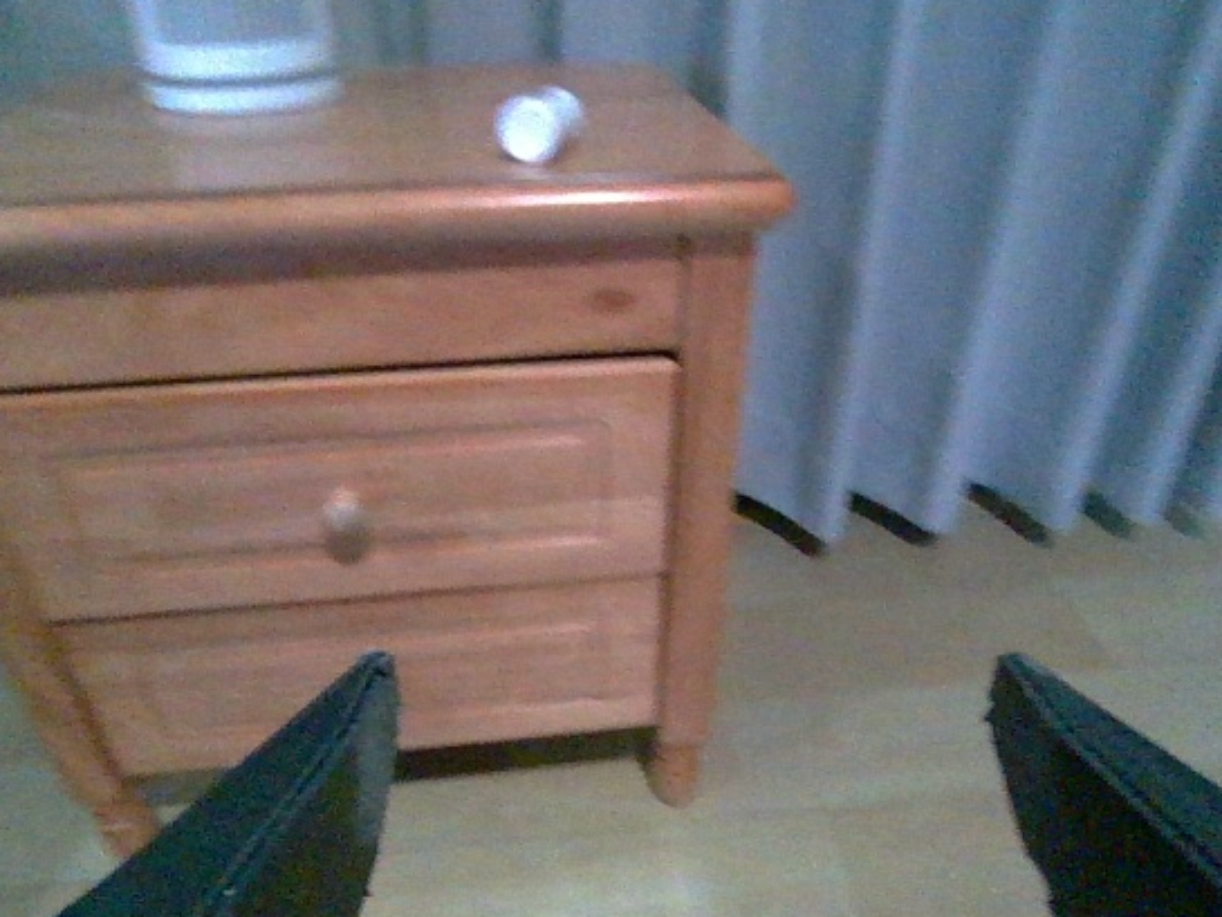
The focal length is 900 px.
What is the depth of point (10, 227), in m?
0.401
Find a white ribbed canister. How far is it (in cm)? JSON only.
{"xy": [229, 28], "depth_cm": 56.6}
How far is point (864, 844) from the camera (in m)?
0.702
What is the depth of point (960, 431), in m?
0.927
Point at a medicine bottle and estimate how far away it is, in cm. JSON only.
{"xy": [534, 124], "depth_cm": 44.2}
